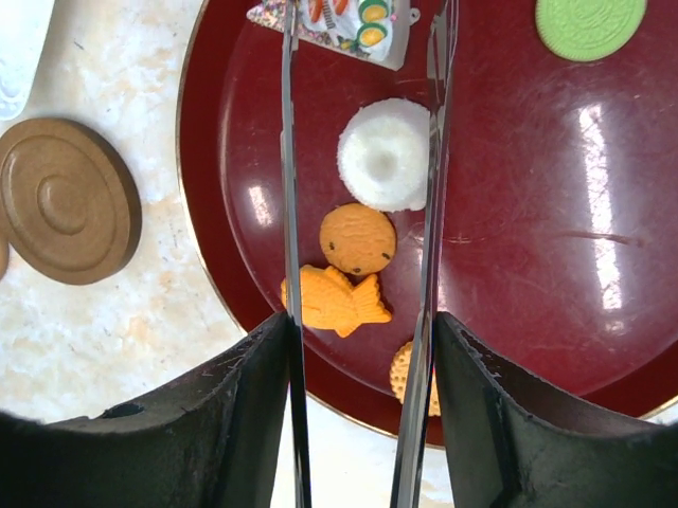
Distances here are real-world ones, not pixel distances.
The point at [319, 410] and the point at [474, 370] are 0.232 metres apart.
The vector from the point at [119, 69] to the point at [236, 40] has a length of 0.084 metres.
Between the point at [221, 204] and the point at [297, 109], the distance is 0.073 metres.
